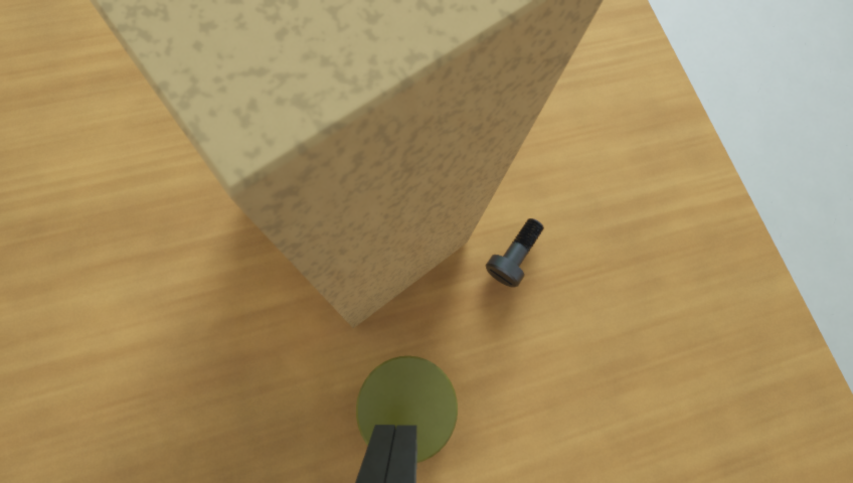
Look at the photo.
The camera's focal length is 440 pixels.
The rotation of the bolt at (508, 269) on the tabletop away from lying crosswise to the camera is 55 deg.
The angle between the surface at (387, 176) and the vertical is 0 deg.
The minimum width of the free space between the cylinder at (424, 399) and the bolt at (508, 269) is 5.4 centimeters.
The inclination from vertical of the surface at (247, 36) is 90 deg.
